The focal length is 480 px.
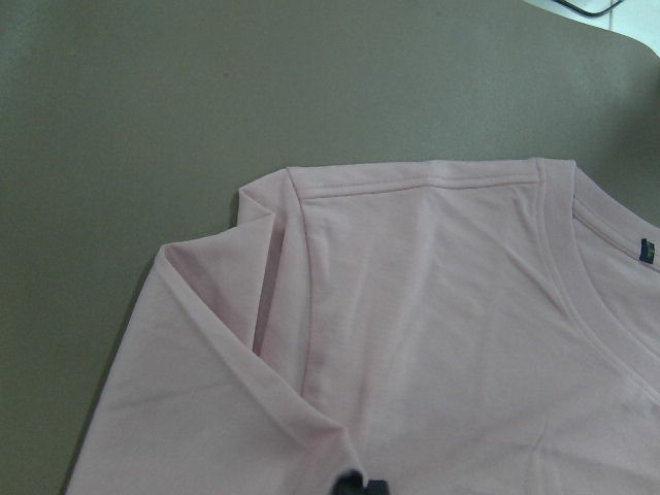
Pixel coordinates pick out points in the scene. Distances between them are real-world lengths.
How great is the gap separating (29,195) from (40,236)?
0.018 meters

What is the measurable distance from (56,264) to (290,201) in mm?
97

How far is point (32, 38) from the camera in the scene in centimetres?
20.7

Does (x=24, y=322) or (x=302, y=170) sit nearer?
(x=24, y=322)

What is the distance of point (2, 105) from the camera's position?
0.197 metres

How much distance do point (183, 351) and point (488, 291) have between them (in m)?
0.140

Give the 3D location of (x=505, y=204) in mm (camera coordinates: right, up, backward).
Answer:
(89, 23, -243)

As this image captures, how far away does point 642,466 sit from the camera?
0.221 metres

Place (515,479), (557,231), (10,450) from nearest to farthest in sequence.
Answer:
(10,450) → (515,479) → (557,231)

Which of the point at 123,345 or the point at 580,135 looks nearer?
the point at 123,345

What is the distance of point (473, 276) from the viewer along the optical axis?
0.228m

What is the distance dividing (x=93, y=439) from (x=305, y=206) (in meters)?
0.124

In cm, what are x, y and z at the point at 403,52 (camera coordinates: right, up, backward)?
(3.8, 10.4, -25.2)

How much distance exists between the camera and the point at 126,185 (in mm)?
201

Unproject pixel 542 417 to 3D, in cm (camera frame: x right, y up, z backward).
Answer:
(9.6, -7.6, -21.7)

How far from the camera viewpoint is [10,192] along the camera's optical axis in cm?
18.9

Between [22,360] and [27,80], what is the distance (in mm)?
116

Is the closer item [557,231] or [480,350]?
[480,350]

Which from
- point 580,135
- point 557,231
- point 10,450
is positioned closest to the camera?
point 10,450

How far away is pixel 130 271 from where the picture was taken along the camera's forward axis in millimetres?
192

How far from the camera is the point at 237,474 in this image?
0.181m

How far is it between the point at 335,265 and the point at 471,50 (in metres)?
0.148

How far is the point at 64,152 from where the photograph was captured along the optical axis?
0.650 ft
